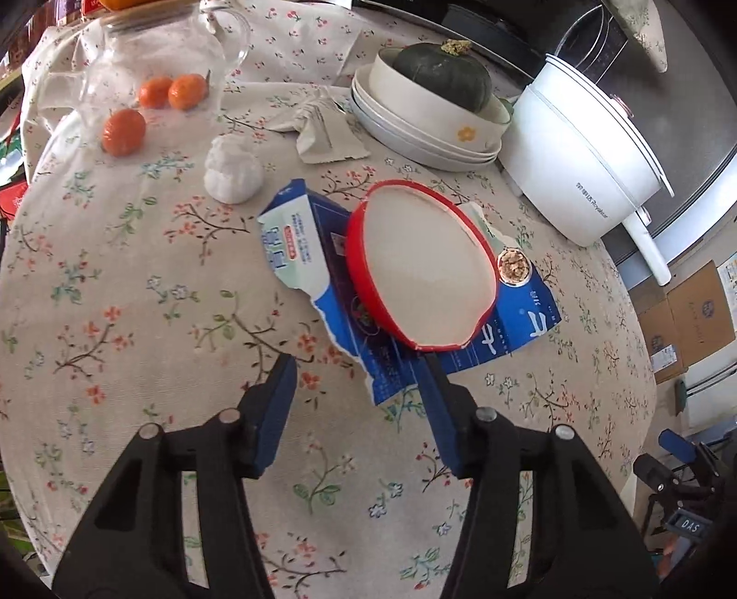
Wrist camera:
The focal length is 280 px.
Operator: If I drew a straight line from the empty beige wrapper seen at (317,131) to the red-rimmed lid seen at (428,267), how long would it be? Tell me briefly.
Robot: About 137 millimetres, straight-line.
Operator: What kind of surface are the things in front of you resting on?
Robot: A table with a floral cloth
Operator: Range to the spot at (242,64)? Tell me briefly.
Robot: Looks like 258 millimetres.
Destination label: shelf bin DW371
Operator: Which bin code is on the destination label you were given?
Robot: The destination label gives bin DW371.
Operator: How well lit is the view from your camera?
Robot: Brightly and fairly evenly lit
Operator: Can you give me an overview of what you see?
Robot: My two dark gripper fingers are over a table with a floral cover, facing a red-rimmed, pale oval object resting on a blue printed package. Behind it are small orange fruits, a clear glass pitcher, a crumpled white ball, a wrapper and stacked bowls holding a dark green squash. A white pot with a lid and handle stands to the right, and there is a cardboard box beyond the table.
